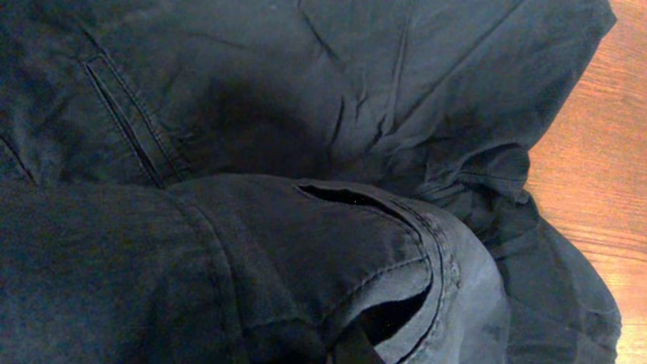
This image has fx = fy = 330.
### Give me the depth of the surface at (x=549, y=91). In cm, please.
31.3 cm

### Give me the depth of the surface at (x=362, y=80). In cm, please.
27.2 cm

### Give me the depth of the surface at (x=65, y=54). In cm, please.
21.8 cm

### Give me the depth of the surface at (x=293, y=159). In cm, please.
26.4 cm

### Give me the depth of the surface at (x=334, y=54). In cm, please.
26.5 cm

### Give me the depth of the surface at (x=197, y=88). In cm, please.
24.1 cm

